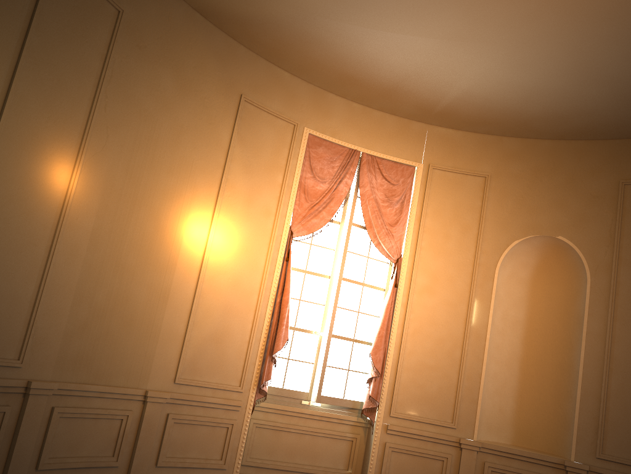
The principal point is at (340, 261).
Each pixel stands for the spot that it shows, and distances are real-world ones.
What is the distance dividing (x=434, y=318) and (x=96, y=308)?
3353mm

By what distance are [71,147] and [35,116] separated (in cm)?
35

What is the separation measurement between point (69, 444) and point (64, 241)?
1.55m

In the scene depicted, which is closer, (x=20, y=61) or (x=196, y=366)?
(x=20, y=61)

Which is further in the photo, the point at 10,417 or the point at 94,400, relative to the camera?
the point at 94,400

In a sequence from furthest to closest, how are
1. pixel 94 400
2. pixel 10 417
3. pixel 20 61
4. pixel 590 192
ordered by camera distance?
1. pixel 590 192
2. pixel 94 400
3. pixel 10 417
4. pixel 20 61

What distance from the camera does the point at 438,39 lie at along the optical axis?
15.6 ft

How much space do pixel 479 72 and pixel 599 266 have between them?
233 cm

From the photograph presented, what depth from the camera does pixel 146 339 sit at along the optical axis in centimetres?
465

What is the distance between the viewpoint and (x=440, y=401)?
18.8 ft

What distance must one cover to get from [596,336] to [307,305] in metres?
2.97

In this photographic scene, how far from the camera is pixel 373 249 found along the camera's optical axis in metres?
5.99

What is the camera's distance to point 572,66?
4.78 metres

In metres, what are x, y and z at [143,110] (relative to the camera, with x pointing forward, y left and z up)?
(4.57, 1.64, 1.27)

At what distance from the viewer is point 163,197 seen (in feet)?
15.6

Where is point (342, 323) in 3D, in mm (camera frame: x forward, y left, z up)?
(5877, -17, -660)

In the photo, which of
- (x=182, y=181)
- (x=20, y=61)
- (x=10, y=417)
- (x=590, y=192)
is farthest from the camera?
(x=590, y=192)

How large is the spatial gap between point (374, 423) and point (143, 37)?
14.0 feet

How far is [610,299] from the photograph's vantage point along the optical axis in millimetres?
5490

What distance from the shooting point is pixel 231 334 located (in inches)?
206

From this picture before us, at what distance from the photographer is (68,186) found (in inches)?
158

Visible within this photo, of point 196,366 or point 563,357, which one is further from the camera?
point 563,357

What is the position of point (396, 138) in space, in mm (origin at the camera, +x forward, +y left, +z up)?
(6218, -635, 1405)
